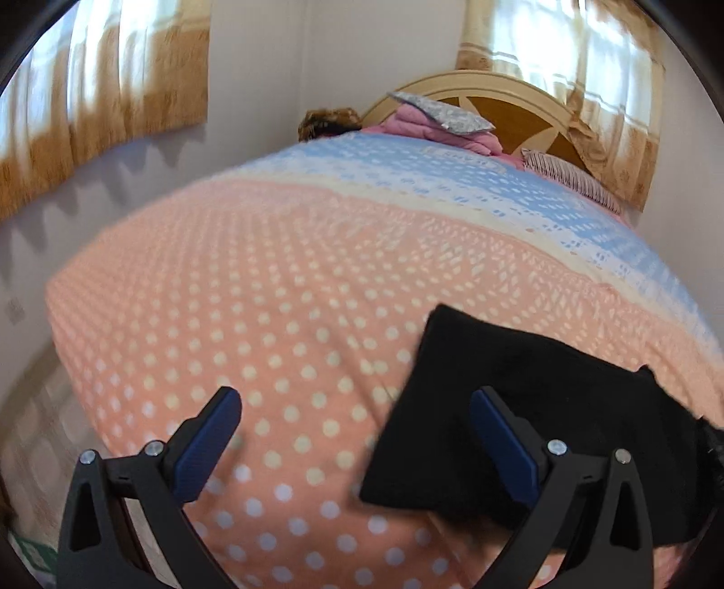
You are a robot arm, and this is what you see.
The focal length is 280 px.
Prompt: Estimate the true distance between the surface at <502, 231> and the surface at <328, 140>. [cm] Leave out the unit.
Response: 74.9

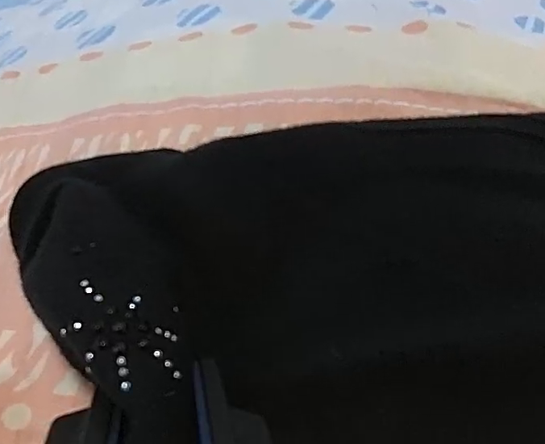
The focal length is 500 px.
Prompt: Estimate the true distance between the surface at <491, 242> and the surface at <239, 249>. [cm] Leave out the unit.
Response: 6.1

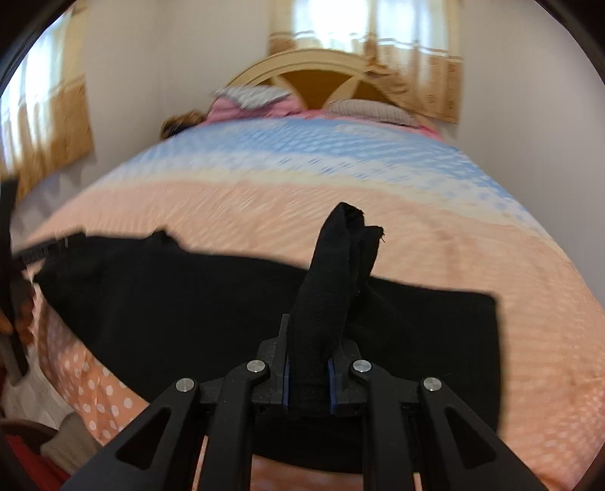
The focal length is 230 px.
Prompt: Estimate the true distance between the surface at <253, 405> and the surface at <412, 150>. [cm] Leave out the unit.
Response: 81.8

